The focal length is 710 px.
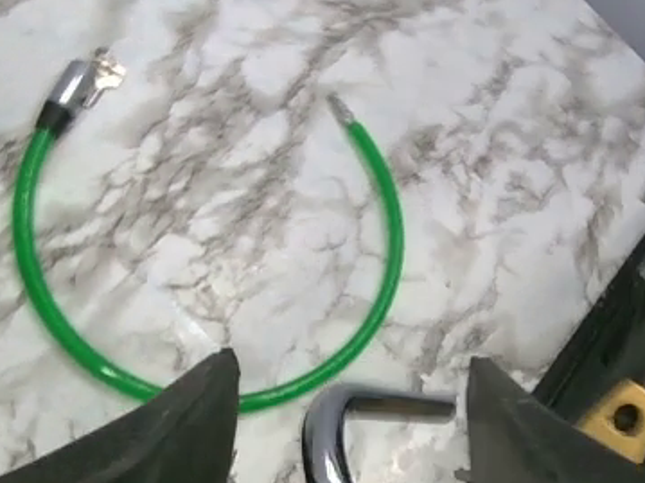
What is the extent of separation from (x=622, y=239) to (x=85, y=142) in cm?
47.4

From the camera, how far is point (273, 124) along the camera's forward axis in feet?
1.864

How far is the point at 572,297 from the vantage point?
1.959ft

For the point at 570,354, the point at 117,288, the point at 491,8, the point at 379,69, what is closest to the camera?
the point at 117,288

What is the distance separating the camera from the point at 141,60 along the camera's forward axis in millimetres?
553

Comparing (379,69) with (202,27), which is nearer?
(202,27)

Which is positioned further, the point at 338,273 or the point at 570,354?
the point at 570,354

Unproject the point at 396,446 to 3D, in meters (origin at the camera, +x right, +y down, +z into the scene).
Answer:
(0.052, 0.145, 0.486)

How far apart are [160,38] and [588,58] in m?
0.447

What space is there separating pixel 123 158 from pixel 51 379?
163 millimetres

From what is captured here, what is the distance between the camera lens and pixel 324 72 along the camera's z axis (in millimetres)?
609

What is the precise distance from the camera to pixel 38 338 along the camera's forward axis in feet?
1.446

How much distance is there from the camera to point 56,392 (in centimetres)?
43.1

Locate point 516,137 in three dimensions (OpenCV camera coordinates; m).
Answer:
(0.183, -0.098, 0.656)

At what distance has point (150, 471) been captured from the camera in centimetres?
8.9

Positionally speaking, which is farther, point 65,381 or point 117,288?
point 117,288

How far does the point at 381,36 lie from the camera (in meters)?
0.649

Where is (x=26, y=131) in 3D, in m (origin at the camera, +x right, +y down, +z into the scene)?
(-0.199, -0.073, 0.497)

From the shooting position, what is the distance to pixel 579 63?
2.411 ft

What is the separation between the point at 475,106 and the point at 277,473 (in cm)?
38.2

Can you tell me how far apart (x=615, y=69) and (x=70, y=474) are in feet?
2.569

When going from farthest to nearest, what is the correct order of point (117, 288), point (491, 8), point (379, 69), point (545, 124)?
point (491, 8)
point (545, 124)
point (379, 69)
point (117, 288)

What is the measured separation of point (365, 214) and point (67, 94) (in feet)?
0.754
